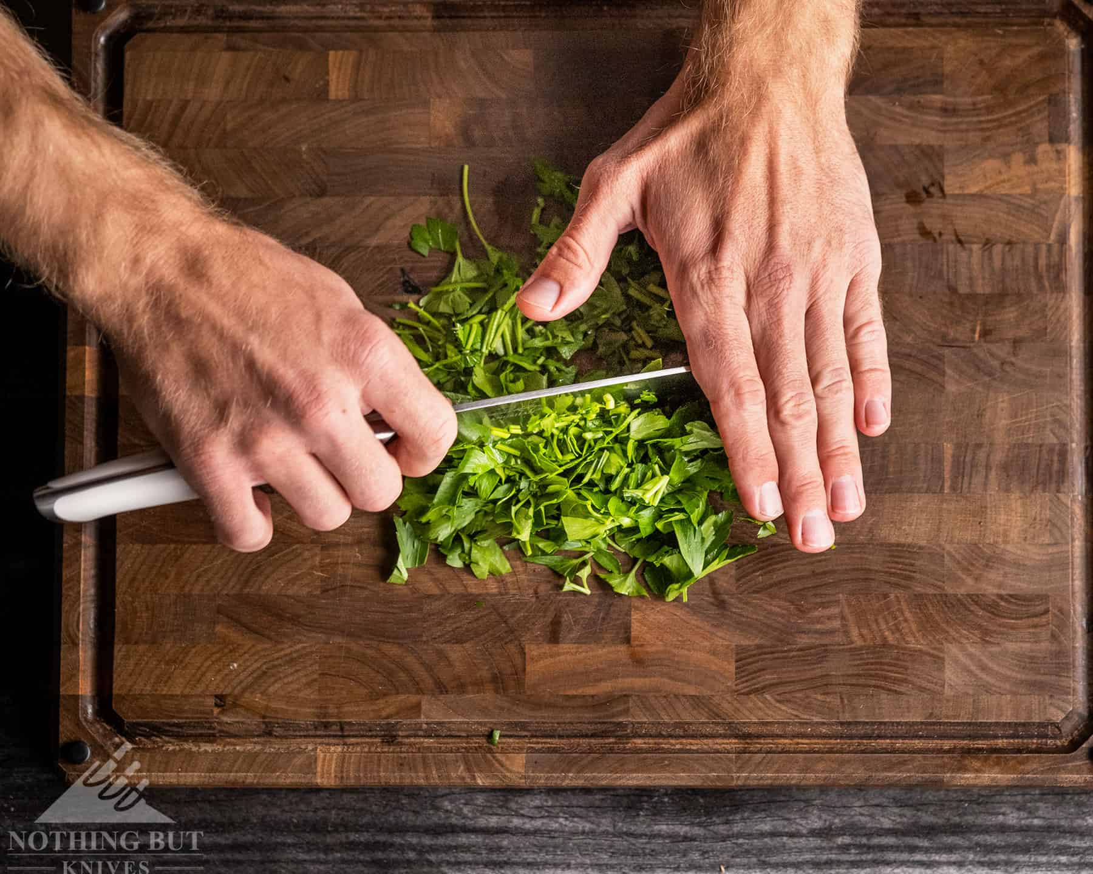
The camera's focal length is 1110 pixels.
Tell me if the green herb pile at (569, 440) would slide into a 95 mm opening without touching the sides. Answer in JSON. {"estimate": false}
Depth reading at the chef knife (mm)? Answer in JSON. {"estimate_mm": 448}
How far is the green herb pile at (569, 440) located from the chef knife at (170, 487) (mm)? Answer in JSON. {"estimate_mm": 173}
